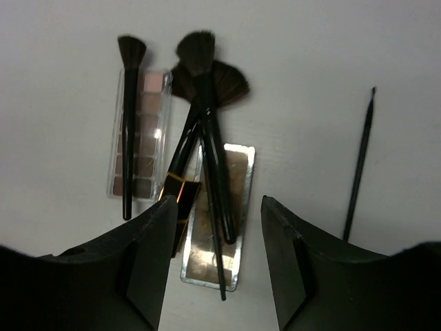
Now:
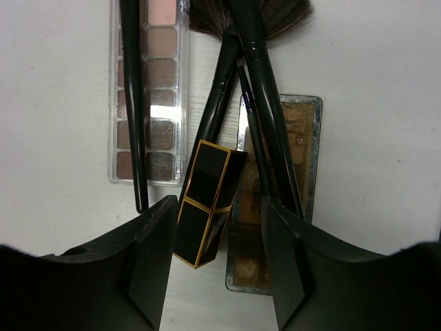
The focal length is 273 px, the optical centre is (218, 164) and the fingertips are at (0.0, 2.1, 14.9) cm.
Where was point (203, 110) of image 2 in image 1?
[174, 152]
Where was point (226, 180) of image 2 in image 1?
[182, 202]
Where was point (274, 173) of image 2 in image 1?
[217, 199]
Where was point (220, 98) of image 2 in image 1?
[185, 145]
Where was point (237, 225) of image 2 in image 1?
[191, 233]
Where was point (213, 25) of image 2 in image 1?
[186, 93]
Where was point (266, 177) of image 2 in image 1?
[212, 201]
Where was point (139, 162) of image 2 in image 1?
[127, 184]
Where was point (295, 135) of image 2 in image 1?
[237, 172]
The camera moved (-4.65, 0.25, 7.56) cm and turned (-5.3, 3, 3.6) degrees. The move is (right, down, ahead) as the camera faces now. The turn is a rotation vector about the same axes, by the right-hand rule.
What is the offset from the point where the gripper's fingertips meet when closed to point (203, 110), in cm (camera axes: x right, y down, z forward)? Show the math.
Same point in image 1: (174, 152)
Lens distortion: small
Corrected for the turn = (174, 152) rotated by (5.3, -3, -3.6) degrees = (157, 130)
Shift in x = 157 − 203 = -46 px
Pixels from centre = 157 − 218 = -61 px
Depth = (focal length × move right − pixels from centre × move ahead) ÷ shift = (273 × (-4.65) − (-61) × 7.56) ÷ (-46) = (-1269.45 − (-461.16)) ÷ (-46) = -808.29 ÷ (-46) = 17.6 cm
Right of the camera = (x − centre x) × depth ÷ focal length = (203 − 218) × 17.6 ÷ 273 = -1.0 cm
Down from the camera = (y − centre y) × depth ÷ focal length = (110 − 164) × 17.6 ÷ 273 = -3.5 cm
From the fingertips = (right, down, depth) − fingertips = (-1.0, -3.5, 17.6) − (0.0, 2.1, 14.9) = (-1.0, -5.6, 2.7) cm
Between the fingers? no
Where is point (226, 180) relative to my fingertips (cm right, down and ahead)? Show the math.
Same point in image 1: (182, 202)
Lens distortion: small
Corrected for the turn = (182, 202) rotated by (5.3, -3, -3.6) degrees = (169, 179)
Shift in x = 169 − 226 = -57 px
Pixels from centre = 169 − 218 = -49 px
Depth = (focal length × move right − pixels from centre × move ahead) ÷ shift = (273 × (-4.65) − (-49) × 7.56) ÷ (-57) = (-1269.45 − (-370.44)) ÷ (-57) = -899.01 ÷ (-57) = 15.8 cm
Right of the camera = (x − centre x) × depth ÷ focal length = (226 − 218) × 15.8 ÷ 273 = 0.5 cm
Down from the camera = (y − centre y) × depth ÷ focal length = (180 − 164) × 15.8 ÷ 273 = 0.9 cm
From the fingertips = (right, down, depth) − fingertips = (0.5, 0.9, 15.8) − (0.0, 2.1, 14.9) = (0.5, -1.2, 0.9) cm
Between the fingers? maybe
